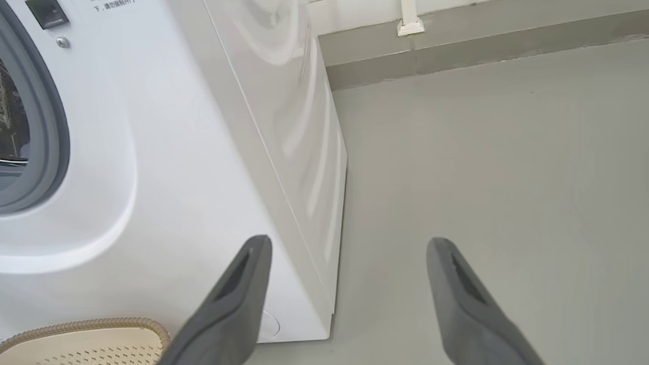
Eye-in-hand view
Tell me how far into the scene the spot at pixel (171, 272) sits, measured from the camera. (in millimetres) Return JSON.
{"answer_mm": 385}
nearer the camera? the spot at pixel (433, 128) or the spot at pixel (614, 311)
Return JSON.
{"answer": "spot at pixel (614, 311)"}
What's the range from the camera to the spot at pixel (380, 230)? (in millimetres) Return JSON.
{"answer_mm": 563}
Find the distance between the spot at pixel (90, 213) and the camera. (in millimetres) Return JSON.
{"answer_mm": 359}
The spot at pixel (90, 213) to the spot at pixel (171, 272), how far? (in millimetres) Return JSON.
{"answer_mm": 90}
